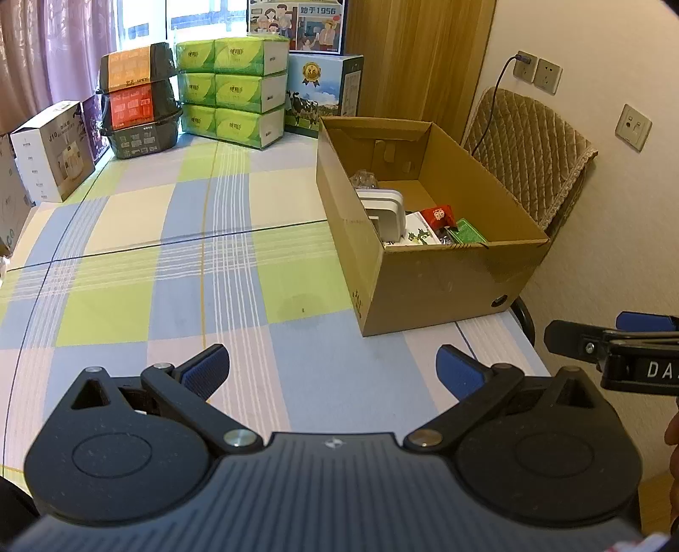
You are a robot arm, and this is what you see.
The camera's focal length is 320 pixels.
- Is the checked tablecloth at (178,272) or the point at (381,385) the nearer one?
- The point at (381,385)
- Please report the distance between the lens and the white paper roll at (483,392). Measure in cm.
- No white paper roll in this image
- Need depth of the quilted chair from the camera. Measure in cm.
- 68.8 cm
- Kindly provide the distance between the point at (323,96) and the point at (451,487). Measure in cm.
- 72.1 cm
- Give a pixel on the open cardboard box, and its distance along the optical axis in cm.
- (446,285), 30.9 cm
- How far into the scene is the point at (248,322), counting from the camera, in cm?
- 35.1 cm
